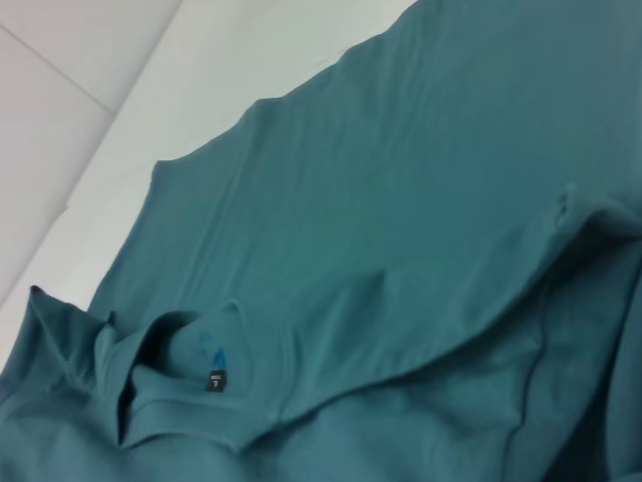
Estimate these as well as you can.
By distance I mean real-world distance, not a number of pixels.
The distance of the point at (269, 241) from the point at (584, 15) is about 24 cm.
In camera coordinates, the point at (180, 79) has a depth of 91 cm.
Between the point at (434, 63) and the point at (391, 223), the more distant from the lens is the point at (434, 63).
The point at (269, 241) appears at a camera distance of 46 cm.
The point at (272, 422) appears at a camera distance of 31 cm.
